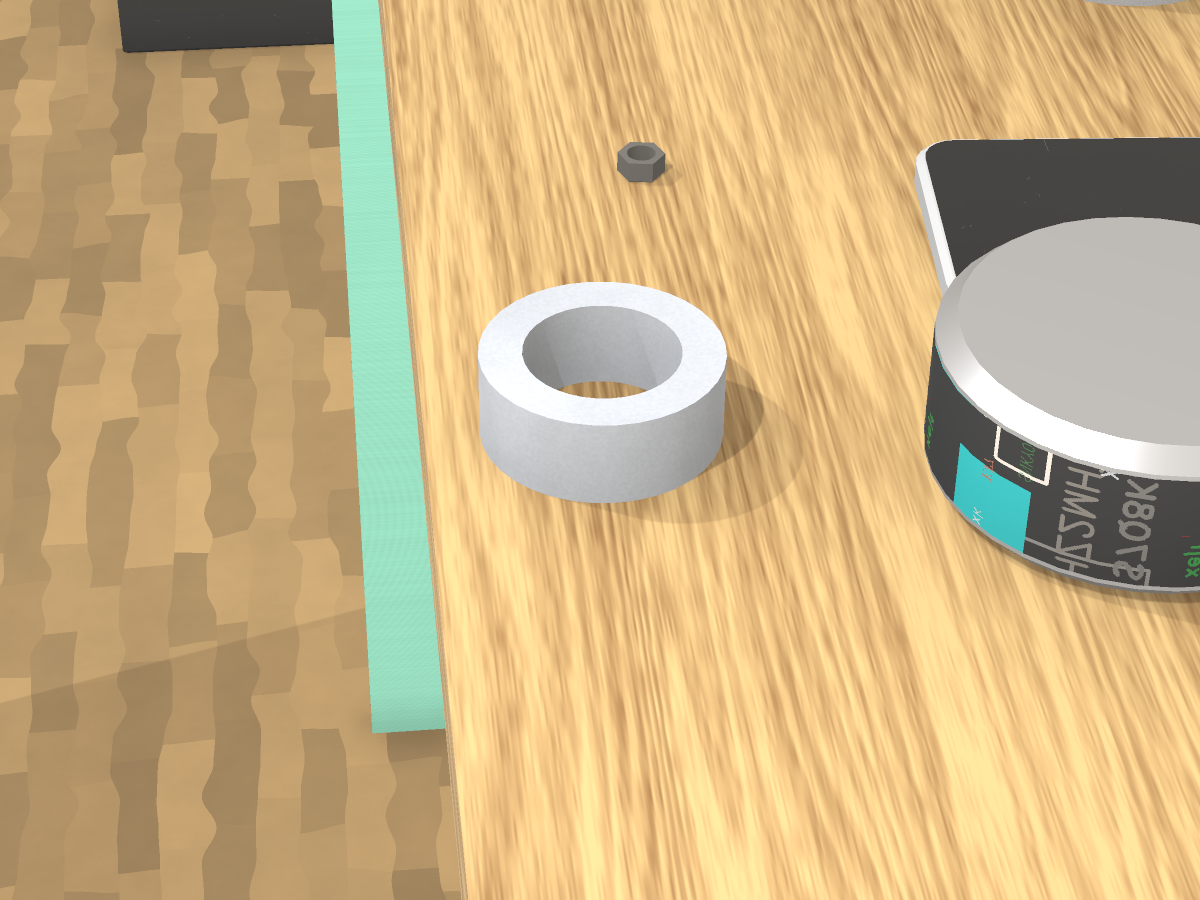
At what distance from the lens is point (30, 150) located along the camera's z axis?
2.435 metres

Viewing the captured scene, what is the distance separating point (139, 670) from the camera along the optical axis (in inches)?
74.21

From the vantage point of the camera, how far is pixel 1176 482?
19.29 inches

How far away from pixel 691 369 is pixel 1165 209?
0.134 meters

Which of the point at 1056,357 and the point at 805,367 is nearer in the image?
the point at 1056,357

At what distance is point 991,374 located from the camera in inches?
19.95

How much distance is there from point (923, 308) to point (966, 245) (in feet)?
0.059

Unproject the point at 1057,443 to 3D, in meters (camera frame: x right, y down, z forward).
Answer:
(0.084, -0.001, 0.495)

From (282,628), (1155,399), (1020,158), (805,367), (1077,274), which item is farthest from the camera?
(282,628)

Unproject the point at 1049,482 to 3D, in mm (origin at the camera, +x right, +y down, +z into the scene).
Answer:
(83, 6, 500)

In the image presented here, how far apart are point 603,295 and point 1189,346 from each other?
0.119 m

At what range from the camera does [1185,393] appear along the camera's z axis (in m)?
0.503

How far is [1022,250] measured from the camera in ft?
1.774

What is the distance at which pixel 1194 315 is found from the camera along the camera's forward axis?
1.716 feet

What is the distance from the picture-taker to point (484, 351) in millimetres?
539

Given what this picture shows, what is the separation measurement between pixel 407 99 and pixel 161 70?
1952 mm

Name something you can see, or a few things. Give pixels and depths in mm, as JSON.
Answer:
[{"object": "nut", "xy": [641, 161], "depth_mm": 623}]

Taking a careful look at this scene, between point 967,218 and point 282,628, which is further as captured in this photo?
point 282,628
